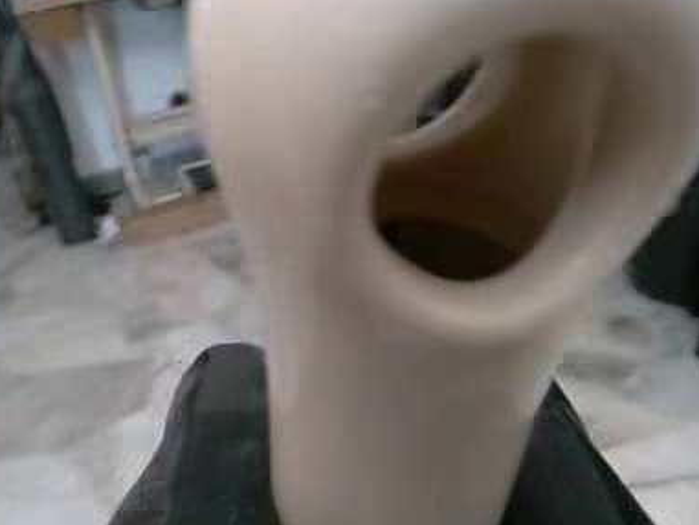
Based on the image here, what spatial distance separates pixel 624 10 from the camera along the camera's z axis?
0.169 feet

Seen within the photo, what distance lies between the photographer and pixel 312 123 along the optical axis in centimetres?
5.2

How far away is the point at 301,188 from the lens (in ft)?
0.181

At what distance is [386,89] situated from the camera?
0.168 feet

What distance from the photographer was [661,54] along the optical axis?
0.054m

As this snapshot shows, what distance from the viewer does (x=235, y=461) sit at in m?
0.066

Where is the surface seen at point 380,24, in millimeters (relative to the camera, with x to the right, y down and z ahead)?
(2, -15, 49)

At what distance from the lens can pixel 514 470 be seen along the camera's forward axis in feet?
0.203

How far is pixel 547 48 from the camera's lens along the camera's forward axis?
0.191 ft

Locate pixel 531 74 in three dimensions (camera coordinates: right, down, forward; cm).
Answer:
(1.4, -1.5, 6.1)

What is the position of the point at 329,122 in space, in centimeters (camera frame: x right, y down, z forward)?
(-0.1, -0.9, 5.2)

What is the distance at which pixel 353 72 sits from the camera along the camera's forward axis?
0.050 meters

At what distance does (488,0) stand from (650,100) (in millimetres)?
16
